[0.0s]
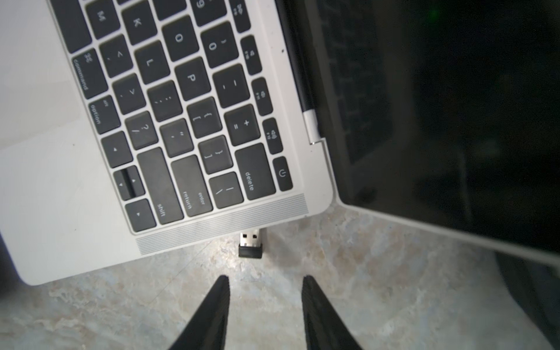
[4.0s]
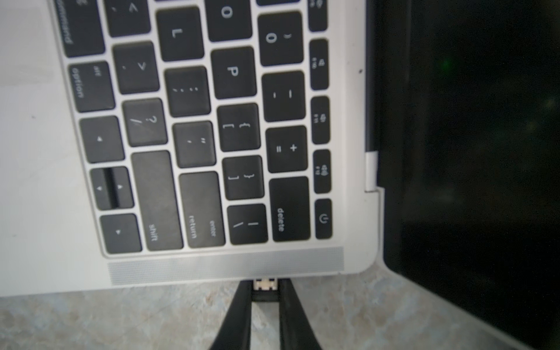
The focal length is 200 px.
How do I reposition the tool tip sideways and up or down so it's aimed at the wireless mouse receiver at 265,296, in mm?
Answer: left by 2, down by 4
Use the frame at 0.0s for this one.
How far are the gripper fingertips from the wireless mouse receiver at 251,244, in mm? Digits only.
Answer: 29
